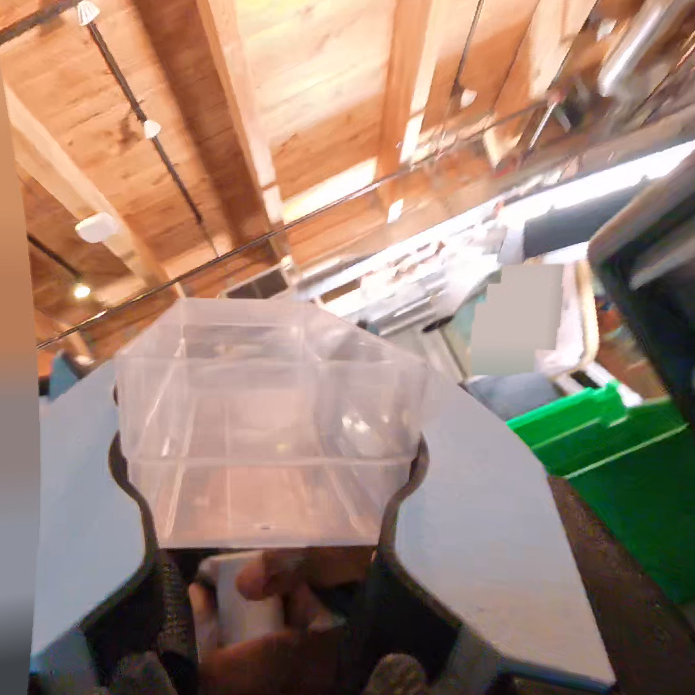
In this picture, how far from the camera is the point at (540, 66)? Approx. 470.6 centimeters
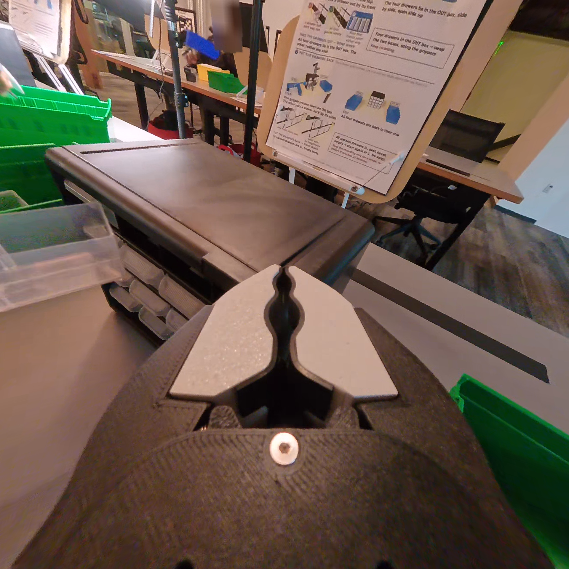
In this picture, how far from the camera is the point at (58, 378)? Approx. 27.1 centimeters
